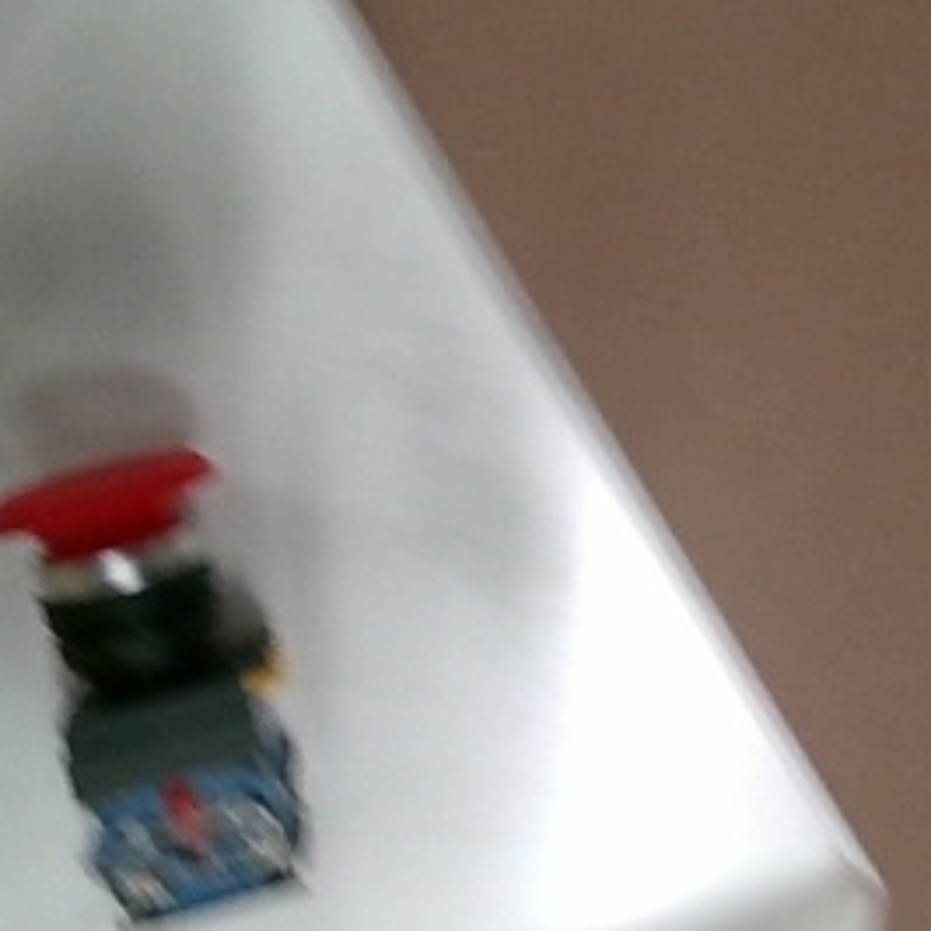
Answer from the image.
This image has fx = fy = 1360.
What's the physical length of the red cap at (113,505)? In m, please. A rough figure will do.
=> 0.04
